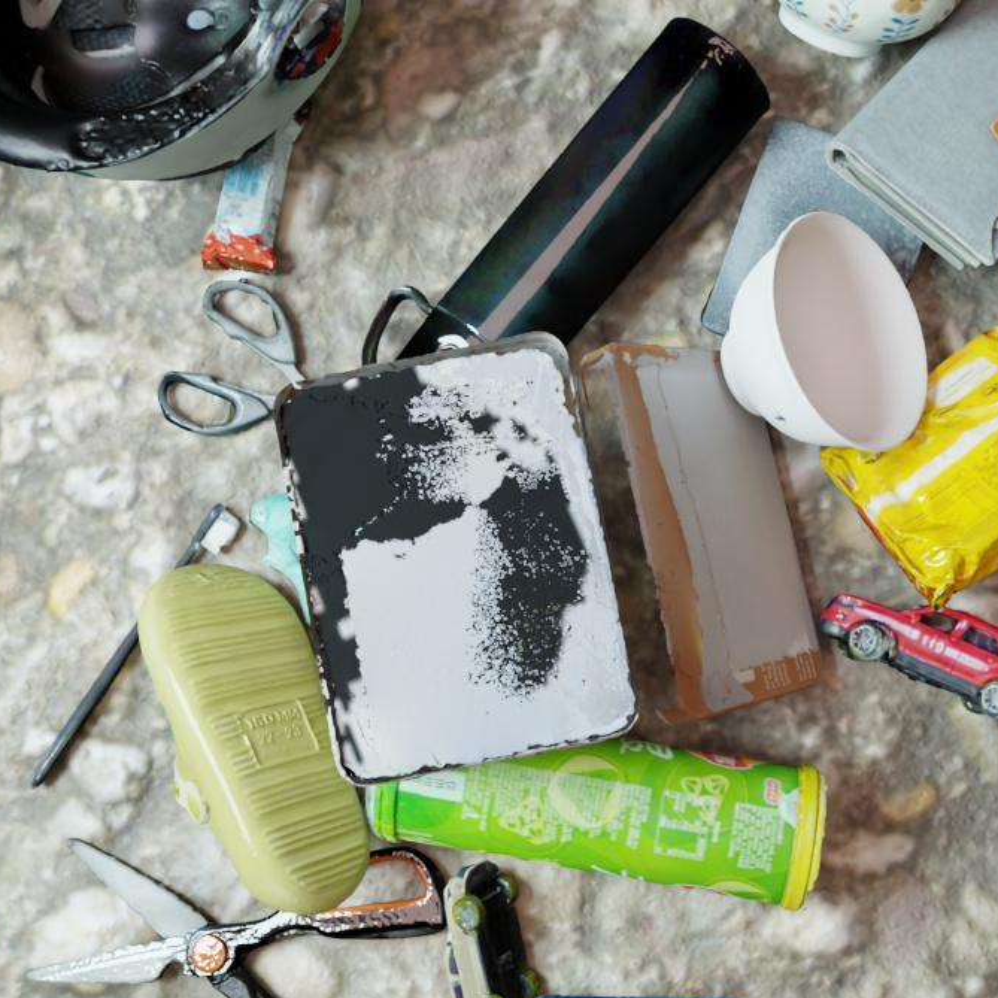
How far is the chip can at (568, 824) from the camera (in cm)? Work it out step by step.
Edges: (367, 789), (820, 858)
Actual size parallel to the image plane ≈ 22.6 cm
Size in pixels = sqrt((820 - 367)^2 + (858 - 789)^2) = 458 px
Focal length ≈ 1370 px
Depth = focal length * actual size / size in pixels = 1370 * 22.6 / 458 = 67.6 cm
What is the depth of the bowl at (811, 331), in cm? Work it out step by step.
Edges: (823, 211), (823, 447)
Actual size parallel to the image plane ≈ 11.5 cm
Size in pixels = 447 - 211 = 236 px
Depth = focal length * actual size / size in pixels = 1370 * 11.5 / 236 = 66.8 cm
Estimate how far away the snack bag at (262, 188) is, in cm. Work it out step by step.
Edges: (302, 106), (266, 273)
Actual size parallel to the image plane ≈ 9.2 cm
Size in pixels = sqrt((302 - 266)^2 + (273 - 106)^2) = 171 px
Depth = focal length * actual size / size in pixels = 1370 * 9.2 / 171 = 73.7 cm
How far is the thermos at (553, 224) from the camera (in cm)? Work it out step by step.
Edges: (366, 365), (712, 29)
Actual size parallel to the image plane ≈ 24.7 cm
Size in pixels = sqrt((712 - 366)^2 + (365 - 29)^2) = 482 px
Depth = focal length * actual size / size in pixels = 1370 * 24.7 / 482 = 70.2 cm
